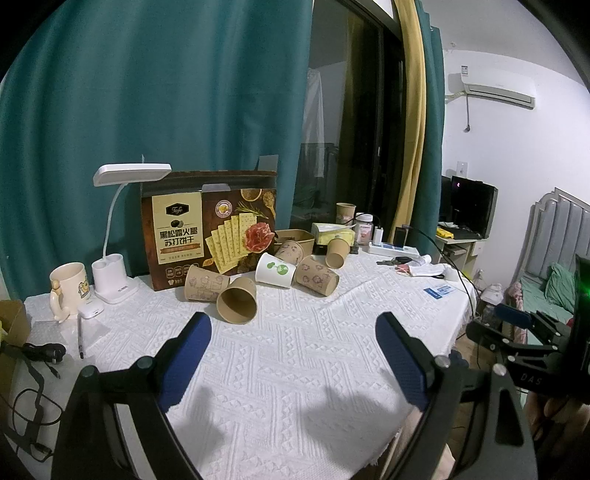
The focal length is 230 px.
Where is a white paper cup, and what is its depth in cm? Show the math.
Position in the image: (273, 270)
Endpoints: (257, 265), (292, 276)
Span in the image = sqrt((292 - 257)^2 + (276 - 265)^2) = 37 px
Real span: about 8.4 cm
Depth = focal length * real span / span in the image = 230 * 8.4 / 37 = 52.2 cm
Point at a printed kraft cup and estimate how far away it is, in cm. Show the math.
Position in the image: (314, 276)
Endpoints: (298, 265), (334, 289)
Span in the image = sqrt((334 - 298)^2 + (289 - 265)^2) = 43 px
Real span: about 9.9 cm
Depth = focal length * real span / span in the image = 230 * 9.9 / 43 = 53.0 cm
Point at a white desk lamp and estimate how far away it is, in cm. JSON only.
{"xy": [113, 285], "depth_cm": 39.3}
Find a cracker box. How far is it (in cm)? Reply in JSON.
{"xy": [210, 220], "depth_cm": 48.1}
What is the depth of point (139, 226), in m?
0.491
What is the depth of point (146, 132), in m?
0.398
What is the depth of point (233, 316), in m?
0.404
